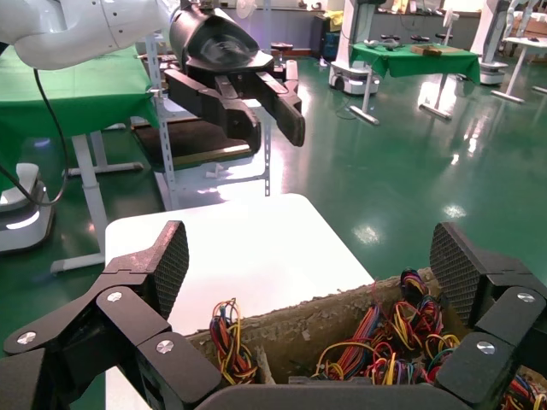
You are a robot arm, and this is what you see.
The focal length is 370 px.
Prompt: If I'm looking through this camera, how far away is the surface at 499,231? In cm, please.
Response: roughly 204.8 cm

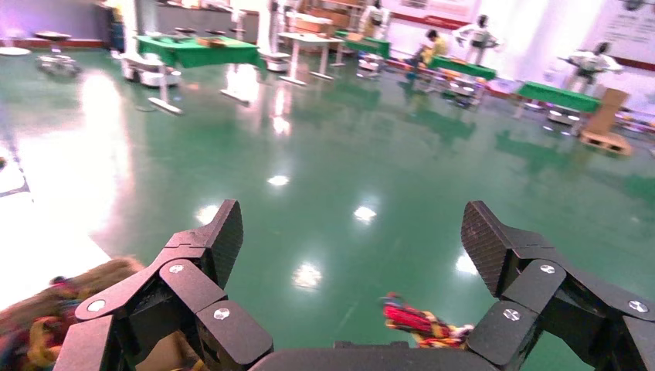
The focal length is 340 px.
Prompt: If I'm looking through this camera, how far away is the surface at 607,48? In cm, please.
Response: roughly 486.9 cm

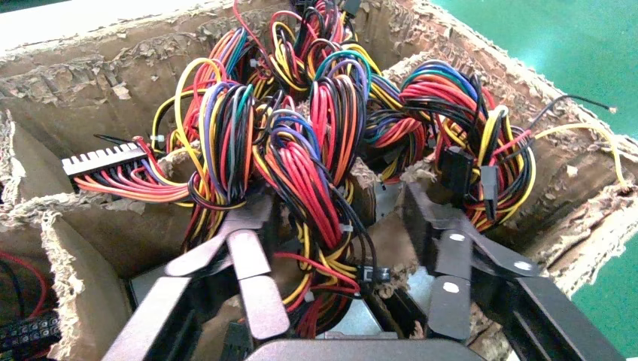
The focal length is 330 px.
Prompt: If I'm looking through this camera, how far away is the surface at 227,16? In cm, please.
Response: roughly 23.3 cm

